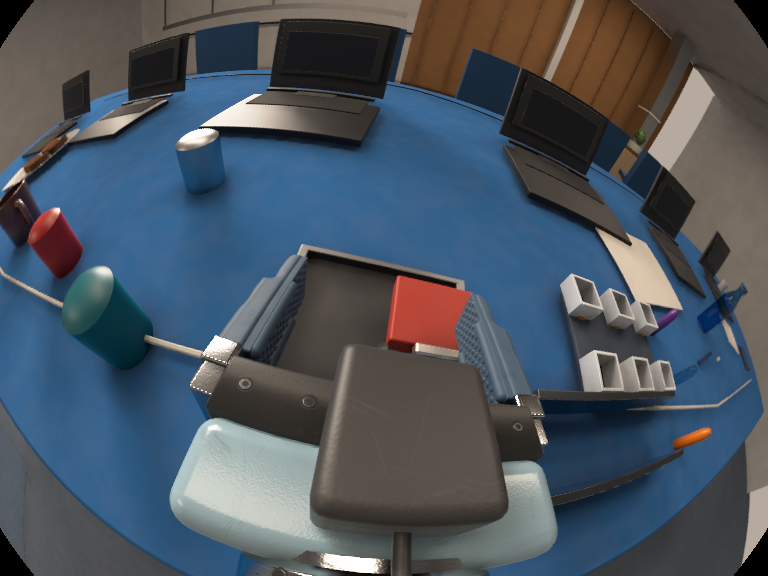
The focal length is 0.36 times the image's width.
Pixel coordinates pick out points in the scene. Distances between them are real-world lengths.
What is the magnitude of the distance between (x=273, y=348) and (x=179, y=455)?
0.449 ft

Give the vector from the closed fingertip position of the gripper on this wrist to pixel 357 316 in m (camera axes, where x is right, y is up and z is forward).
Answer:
(-0.022, -0.018, 0.056)

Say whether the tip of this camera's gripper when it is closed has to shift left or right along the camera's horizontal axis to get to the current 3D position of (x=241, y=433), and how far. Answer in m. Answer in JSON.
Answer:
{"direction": "left", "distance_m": 0.034}

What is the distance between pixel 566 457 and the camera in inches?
7.00

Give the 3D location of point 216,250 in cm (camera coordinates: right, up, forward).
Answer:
(-17.0, 3.8, 23.9)

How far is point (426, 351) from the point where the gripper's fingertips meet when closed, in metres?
0.042

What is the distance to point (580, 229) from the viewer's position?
16.62 inches

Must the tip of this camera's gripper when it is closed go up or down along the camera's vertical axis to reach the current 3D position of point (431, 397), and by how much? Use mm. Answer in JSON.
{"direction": "down", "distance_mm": 16}

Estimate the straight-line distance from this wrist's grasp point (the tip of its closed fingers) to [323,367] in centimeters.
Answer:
7.3

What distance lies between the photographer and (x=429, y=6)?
239.4 cm

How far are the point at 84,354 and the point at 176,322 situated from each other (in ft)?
0.391

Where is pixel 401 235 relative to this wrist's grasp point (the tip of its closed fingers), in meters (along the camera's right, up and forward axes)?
(0.018, 0.062, 0.140)

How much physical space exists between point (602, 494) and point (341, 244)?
1.256 ft

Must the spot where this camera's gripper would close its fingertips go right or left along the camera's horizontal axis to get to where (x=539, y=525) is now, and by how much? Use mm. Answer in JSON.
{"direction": "right", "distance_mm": 37}

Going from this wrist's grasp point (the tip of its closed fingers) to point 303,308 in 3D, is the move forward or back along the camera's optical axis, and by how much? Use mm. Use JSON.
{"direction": "forward", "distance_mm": 50}

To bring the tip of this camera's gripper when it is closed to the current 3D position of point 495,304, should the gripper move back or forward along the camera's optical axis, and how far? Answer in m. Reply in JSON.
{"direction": "forward", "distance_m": 0.108}

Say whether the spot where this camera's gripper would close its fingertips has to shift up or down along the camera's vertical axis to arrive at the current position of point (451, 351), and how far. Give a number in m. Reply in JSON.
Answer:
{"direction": "down", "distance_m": 0.036}

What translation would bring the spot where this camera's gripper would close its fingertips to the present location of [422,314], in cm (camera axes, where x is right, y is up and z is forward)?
(2.5, -1.4, 2.5)

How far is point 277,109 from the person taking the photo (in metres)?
0.436

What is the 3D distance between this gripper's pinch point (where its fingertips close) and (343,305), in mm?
69
